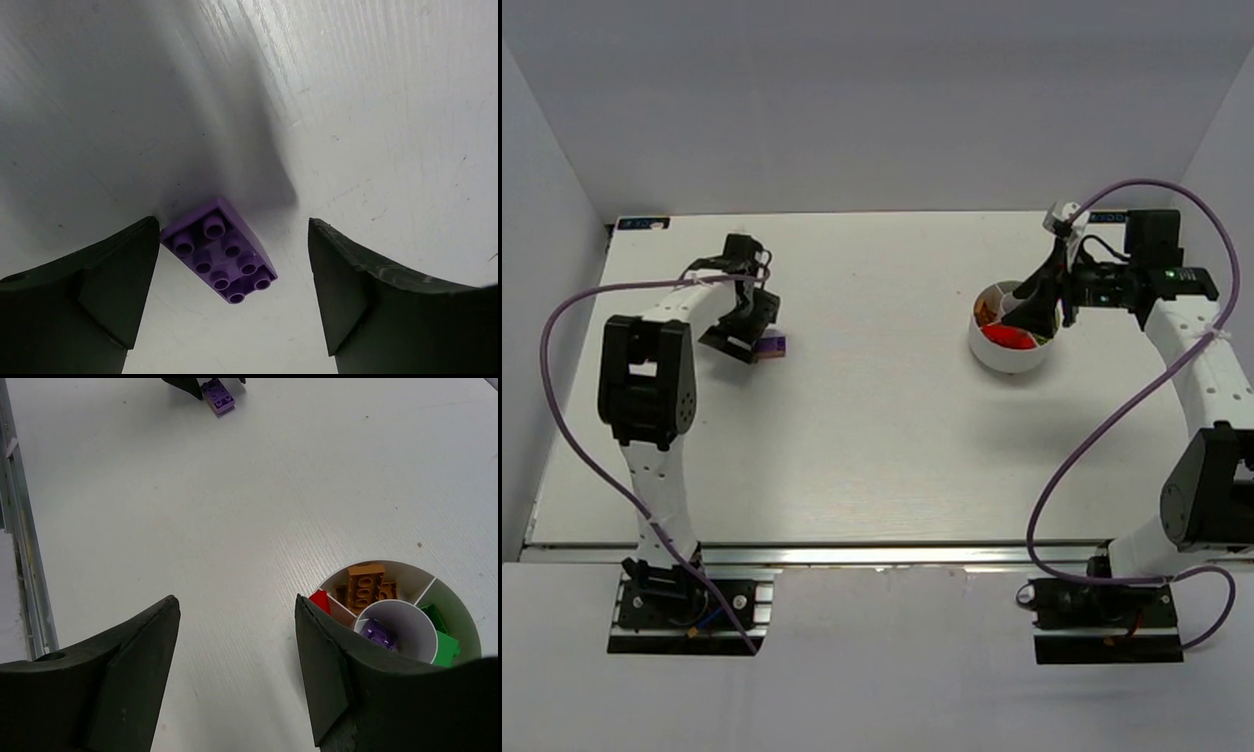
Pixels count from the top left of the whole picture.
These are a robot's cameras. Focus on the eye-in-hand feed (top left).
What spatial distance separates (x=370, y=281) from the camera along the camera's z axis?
7.5 centimetres

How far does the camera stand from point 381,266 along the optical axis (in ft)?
0.28

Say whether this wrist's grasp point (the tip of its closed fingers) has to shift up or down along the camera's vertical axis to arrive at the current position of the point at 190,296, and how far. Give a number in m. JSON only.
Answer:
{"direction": "down", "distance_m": 0.048}

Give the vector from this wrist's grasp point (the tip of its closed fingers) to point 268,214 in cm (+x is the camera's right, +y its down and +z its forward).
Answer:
(1.9, -0.4, 1.3)

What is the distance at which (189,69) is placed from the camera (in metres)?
0.11

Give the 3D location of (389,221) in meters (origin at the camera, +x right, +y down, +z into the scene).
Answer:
(0.091, 0.020, 0.188)

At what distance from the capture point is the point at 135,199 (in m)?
0.14

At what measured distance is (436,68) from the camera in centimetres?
13.6

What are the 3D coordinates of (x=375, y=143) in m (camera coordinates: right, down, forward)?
(0.066, -0.023, 0.152)

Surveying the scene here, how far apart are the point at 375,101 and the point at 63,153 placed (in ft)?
0.44

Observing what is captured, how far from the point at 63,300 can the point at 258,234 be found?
11.0 centimetres

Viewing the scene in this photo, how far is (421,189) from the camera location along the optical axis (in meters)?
0.18

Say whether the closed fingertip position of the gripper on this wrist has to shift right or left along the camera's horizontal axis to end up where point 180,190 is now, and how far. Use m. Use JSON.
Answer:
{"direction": "left", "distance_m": 0.024}

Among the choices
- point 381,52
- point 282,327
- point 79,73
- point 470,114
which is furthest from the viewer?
point 282,327

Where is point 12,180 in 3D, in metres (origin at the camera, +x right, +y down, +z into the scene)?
(-0.093, -0.004, 0.122)

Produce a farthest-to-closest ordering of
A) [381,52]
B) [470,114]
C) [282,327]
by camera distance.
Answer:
[282,327]
[470,114]
[381,52]

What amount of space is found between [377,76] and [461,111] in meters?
0.06

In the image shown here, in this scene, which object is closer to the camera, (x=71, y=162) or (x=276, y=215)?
(x=71, y=162)

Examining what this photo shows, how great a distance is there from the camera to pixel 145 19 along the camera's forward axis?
10.1 centimetres

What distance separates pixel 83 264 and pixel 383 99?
0.14 meters

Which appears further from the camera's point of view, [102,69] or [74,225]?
[74,225]

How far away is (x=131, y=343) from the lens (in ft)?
0.38

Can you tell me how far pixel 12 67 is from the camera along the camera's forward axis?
0.330ft

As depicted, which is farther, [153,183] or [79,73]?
[153,183]

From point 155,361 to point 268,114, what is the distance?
19.3 cm

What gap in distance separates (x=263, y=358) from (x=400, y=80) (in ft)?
0.74

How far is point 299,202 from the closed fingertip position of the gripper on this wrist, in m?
0.04
